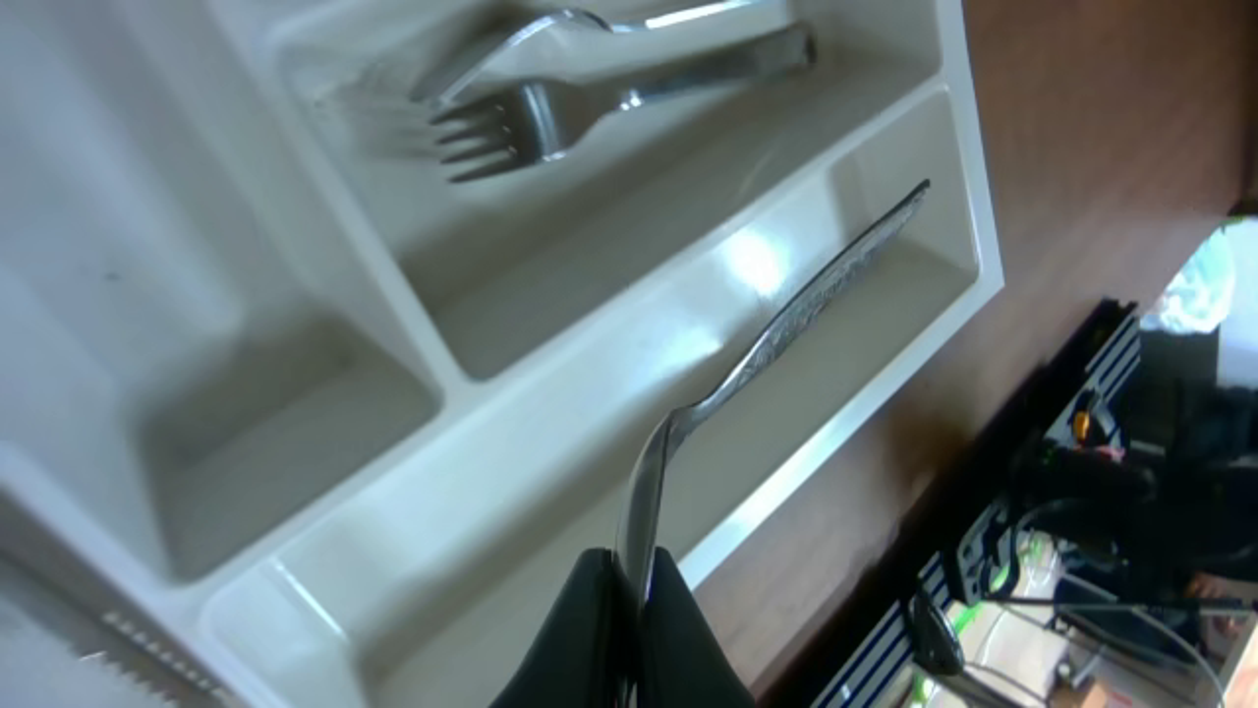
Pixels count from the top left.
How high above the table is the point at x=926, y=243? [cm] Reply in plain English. Its height is 2.7 cm.
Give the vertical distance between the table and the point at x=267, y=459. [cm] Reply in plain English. Its height is 1.8 cm.
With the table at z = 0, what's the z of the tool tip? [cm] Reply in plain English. The drop is 14.0 cm.
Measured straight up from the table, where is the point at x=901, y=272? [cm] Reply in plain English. Its height is 1.9 cm.
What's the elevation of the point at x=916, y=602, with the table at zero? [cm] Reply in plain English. It's 2.3 cm up.
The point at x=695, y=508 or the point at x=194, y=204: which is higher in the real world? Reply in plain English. It's the point at x=695, y=508.
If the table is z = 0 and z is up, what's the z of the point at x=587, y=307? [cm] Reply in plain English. Its height is 4.2 cm.
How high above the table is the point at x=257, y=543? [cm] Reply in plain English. Its height is 4.6 cm.
